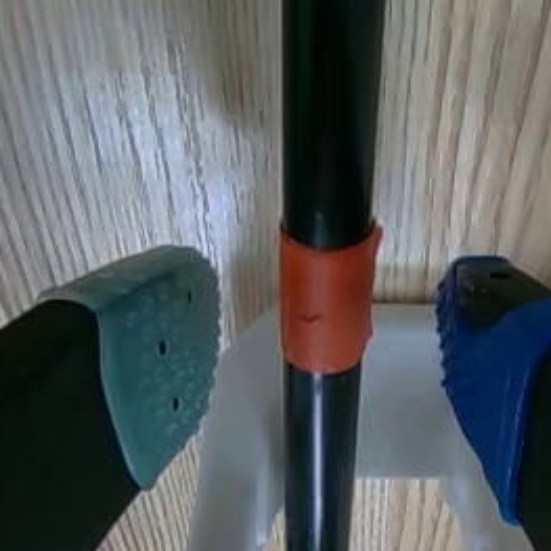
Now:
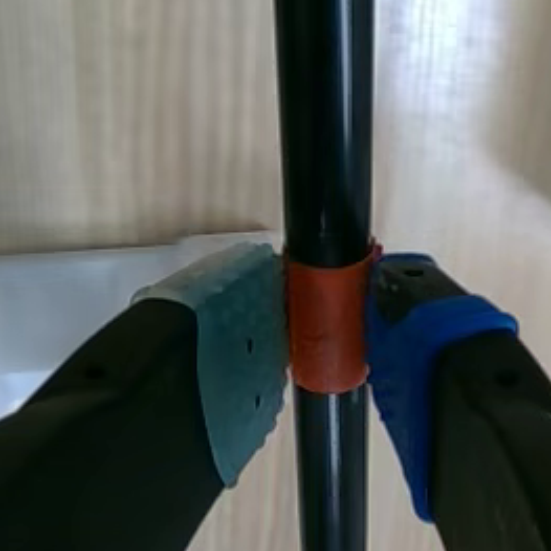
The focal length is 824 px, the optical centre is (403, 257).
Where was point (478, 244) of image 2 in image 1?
out of view
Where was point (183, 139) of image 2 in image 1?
out of view
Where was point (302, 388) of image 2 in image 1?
on the gripper
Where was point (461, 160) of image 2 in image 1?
out of view
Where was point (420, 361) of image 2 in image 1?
on the gripper
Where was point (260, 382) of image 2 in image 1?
on the gripper
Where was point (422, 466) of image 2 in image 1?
on the gripper
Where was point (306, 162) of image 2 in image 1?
on the gripper
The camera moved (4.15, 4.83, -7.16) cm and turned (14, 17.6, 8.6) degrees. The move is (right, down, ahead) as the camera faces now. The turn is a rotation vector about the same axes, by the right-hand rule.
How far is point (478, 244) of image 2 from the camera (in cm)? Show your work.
Match in image 1: out of view, so can't triangulate
Depth by eye ≈ 25.3 cm
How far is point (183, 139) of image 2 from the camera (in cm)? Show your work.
Match in image 1: out of view, so can't triangulate
Depth by eye ≈ 20.8 cm
